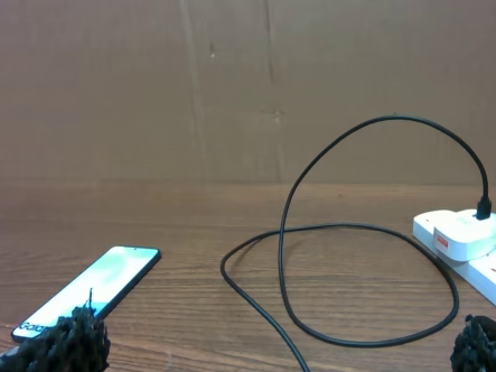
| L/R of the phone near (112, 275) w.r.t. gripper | Left. |
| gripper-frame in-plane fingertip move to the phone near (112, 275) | 21 cm left, 18 cm down. |
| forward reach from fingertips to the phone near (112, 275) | 28 cm. |
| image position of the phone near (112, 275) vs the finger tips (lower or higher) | Higher. |
